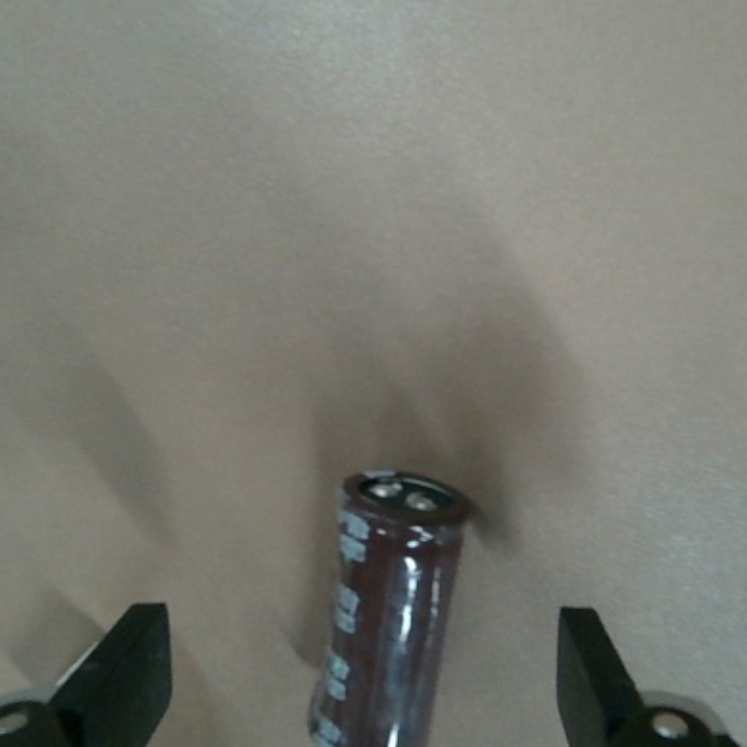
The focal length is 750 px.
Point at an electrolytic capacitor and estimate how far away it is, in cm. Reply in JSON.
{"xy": [388, 621], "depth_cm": 15.9}
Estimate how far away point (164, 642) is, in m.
0.152
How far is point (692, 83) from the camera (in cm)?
16.0
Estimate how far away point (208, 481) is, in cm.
18.5
